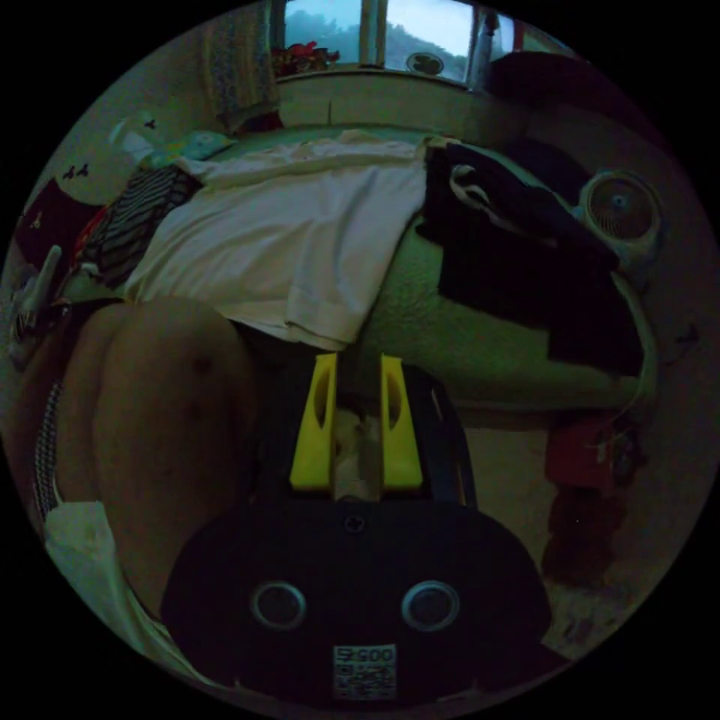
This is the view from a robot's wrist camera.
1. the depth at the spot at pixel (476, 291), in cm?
It's about 23.4 cm away.
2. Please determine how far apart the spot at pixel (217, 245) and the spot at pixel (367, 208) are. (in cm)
roughly 25.0 cm
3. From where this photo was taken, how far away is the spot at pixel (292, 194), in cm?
Roughly 30.9 cm from the viewpoint.
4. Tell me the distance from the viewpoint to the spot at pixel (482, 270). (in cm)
Maybe 23.3 cm.
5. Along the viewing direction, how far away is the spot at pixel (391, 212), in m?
That's 0.258 m.
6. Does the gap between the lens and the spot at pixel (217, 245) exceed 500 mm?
nope
